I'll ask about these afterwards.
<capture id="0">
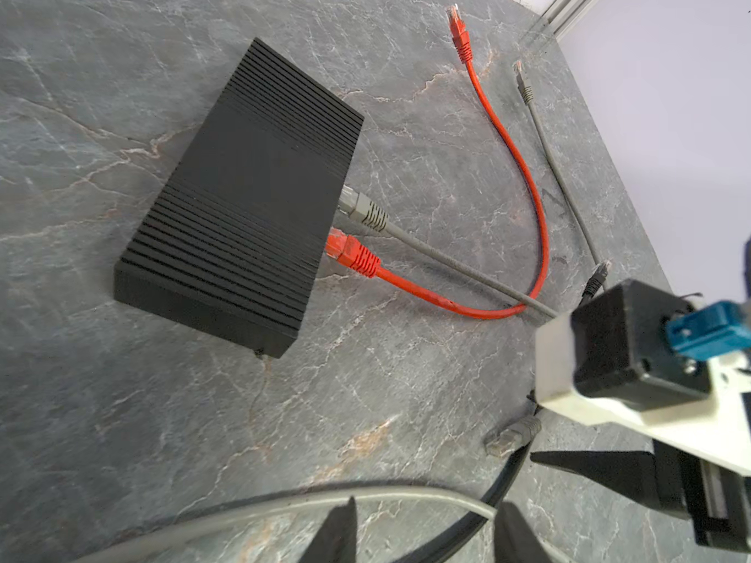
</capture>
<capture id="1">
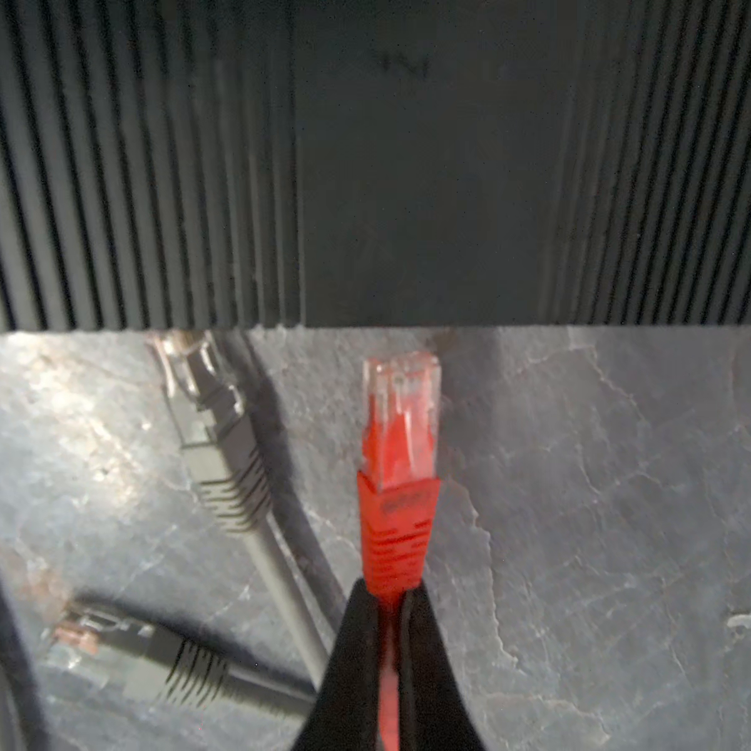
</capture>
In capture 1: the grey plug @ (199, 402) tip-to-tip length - 1.5 in.
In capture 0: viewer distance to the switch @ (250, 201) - 6.4 in.
